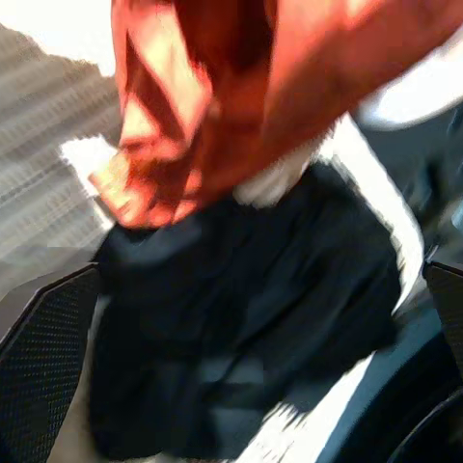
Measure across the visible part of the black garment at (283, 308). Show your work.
True size ≈ 22.2 cm
Endpoints: (92, 367), (399, 273)
Size in the image = sqrt((399 - 92)^2 + (367 - 273)^2) = 321 px
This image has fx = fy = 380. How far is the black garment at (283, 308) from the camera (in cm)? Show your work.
Depth = focal length * true size / size in the image = 380 * 22.2 / 321 = 26.3 cm
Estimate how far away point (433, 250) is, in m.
0.30
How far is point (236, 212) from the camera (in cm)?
25.5
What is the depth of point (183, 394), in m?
0.23
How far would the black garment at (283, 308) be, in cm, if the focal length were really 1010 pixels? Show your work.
Depth = focal length * true size / size in the image = 1010 * 22.2 / 321 = 69.9 cm
